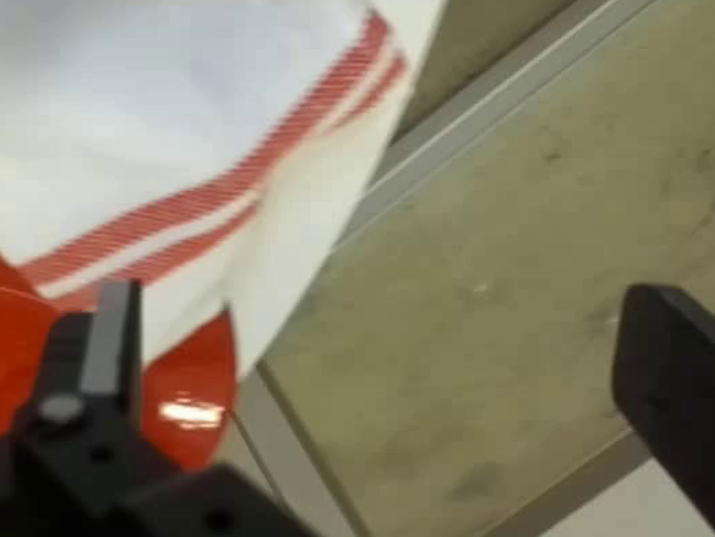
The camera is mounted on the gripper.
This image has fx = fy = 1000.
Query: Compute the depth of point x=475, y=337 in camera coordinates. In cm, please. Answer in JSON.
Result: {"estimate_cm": 219.2}
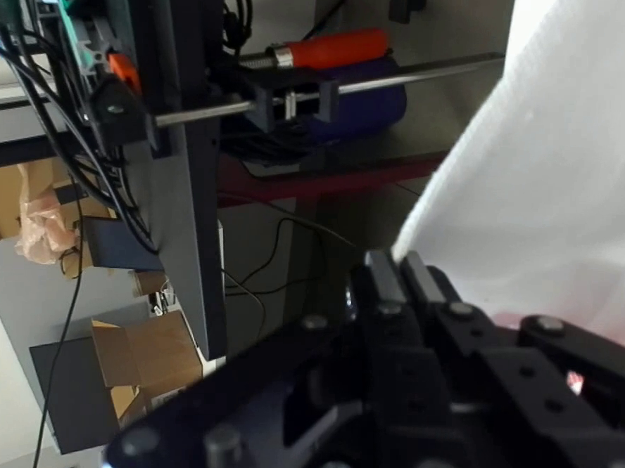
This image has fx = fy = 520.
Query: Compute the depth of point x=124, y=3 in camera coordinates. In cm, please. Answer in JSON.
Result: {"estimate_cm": 26.9}
